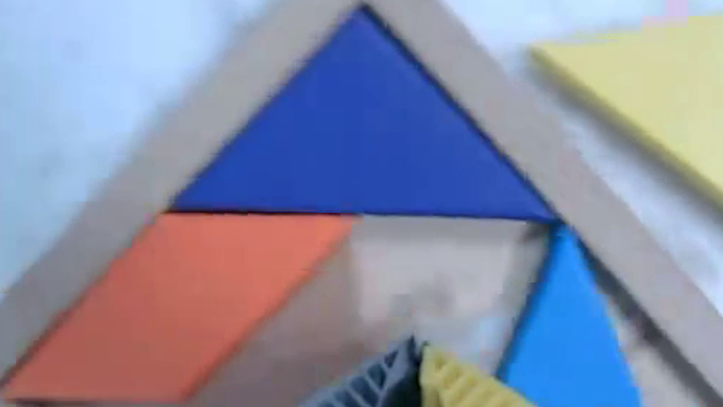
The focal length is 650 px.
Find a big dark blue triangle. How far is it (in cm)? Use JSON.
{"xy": [362, 125], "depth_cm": 11.1}
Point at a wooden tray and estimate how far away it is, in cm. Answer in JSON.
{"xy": [471, 81], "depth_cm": 11.0}
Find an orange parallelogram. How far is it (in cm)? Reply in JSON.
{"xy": [181, 299], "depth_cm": 11.8}
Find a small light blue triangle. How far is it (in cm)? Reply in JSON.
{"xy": [573, 349], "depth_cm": 11.9}
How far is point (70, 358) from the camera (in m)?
0.121
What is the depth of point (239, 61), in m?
0.110
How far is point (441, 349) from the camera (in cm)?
13.0
